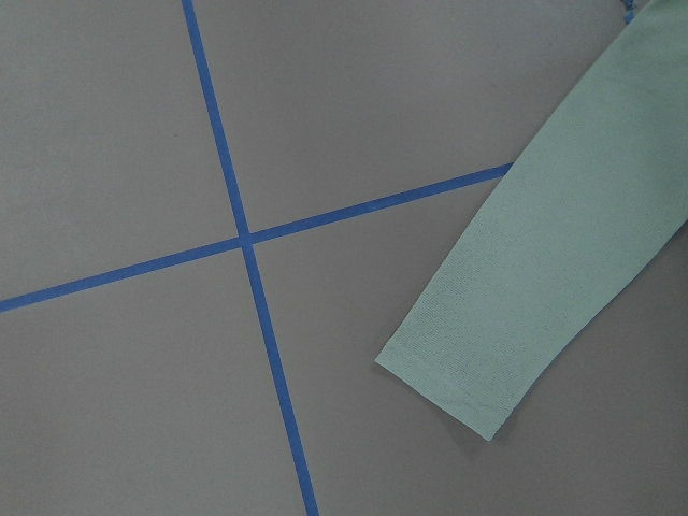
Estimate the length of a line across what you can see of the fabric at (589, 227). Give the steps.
Real span ≈ 14.2 cm
Edges: (512, 166), (641, 268)
Apparent span = √((641 - 512)² + (268 - 166)²) = 164 px
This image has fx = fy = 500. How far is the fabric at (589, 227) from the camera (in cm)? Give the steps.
Distance from the camera = focal length · real span / apparent span = 500 · 14.2 / 164 = 43.3 cm
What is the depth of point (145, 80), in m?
0.454
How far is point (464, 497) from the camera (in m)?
0.420
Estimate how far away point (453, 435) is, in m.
0.424
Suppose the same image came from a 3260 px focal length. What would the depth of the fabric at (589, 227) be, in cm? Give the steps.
Distance from the camera = focal length · real span / apparent span = 3260 · 14.2 / 164 = 282.3 cm
